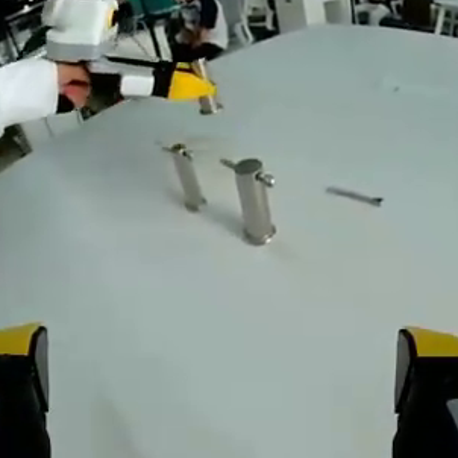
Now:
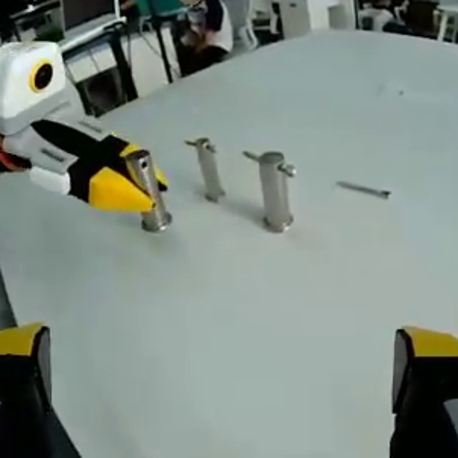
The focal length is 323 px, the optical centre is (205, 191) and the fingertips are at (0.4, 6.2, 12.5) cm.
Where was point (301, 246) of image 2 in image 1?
[286, 257]
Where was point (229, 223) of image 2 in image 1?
[209, 234]
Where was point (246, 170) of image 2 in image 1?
[225, 178]
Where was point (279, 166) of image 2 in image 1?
[257, 175]
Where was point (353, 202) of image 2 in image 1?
[343, 209]
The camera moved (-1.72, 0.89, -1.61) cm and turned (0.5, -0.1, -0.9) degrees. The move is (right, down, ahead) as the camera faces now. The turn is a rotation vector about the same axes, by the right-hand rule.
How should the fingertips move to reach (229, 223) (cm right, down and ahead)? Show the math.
Match in image 1: (209, 234)
Lens distortion: small
Without the rotation = (209, 234) rotated by (-0.5, 0.1, 0.9) degrees = (209, 237)
Parallax in x = 209 − 229 = -20 px
Pixels from centre = 209 − 205 = 4 px
Depth = (focal length × move right − pixels from centre × move ahead) / parallax = (323 × (-1.72) − 4 × (-1.61)) / (-20) = (-555.56 − (-6.44)) / (-20) = -549.12 / (-20) = 27.5 cm
Right of the camera = (x − centre x) × depth / focal length = (229 − 205) × 27.5 / 323 = 2.0 cm
Down from the camera = (y − centre y) × depth / focal length = (223 − 191) × 27.5 / 323 = 2.7 cm
From the fingertips = (right, down, depth) − fingertips = (2.0, 2.7, 27.5) − (0.4, 6.2, 12.5) = (1.6, -3.5, 15.0) cm
Would closing now pinch that exact spot? no
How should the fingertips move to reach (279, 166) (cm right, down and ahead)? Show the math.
Match in image 1: (257, 175)
Lens distortion: small
Without the rotation = (257, 175) rotated by (-0.5, 0.1, 0.9) degrees = (258, 179)
Parallax in x = 258 − 279 = -21 px
Pixels from centre = 258 − 205 = 53 px
Depth = (focal length × move right − pixels from centre × move ahead) / parallax = (323 × (-1.72) − 53 × (-1.61)) / (-21) = (-555.56 − (-85.33)) / (-21) = -470.23 / (-21) = 22.4 cm
Right of the camera ≈ 5.3 cm
Down from the camera ≈ -1.8 cm
From the fingertips = (right, down, depth) − fingertips = (5.3, -1.8, 22.4) − (0.4, 6.2, 12.5) = (4.9, -8.0, 9.9) cm
Would closing now pinch that exact spot? no
